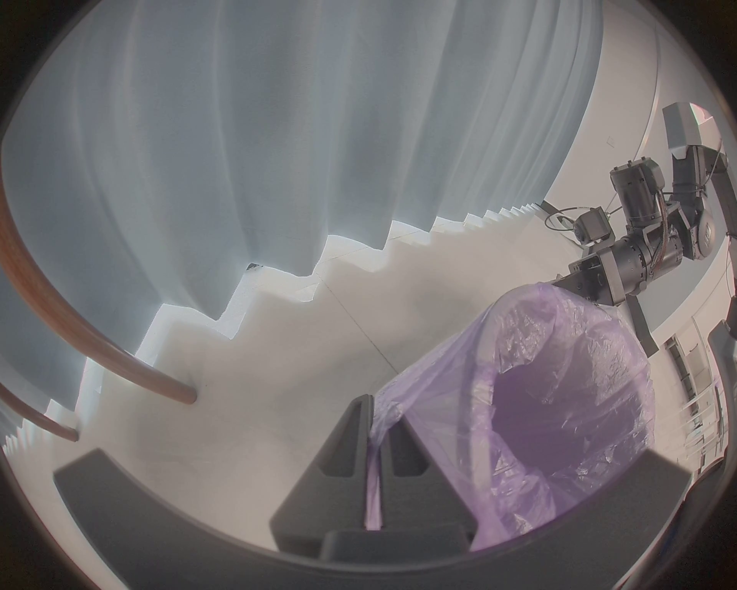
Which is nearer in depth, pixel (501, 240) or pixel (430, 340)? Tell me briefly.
Should be pixel (430, 340).
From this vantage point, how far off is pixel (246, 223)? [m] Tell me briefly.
It's 0.309 m away.
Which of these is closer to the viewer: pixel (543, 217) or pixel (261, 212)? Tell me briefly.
Going with pixel (261, 212).
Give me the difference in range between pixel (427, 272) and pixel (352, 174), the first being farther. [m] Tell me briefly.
0.147 m.
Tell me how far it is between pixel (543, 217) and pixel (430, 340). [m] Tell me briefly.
Just about 1.803 m.
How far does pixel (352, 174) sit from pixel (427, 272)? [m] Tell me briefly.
The distance is about 0.299 m.
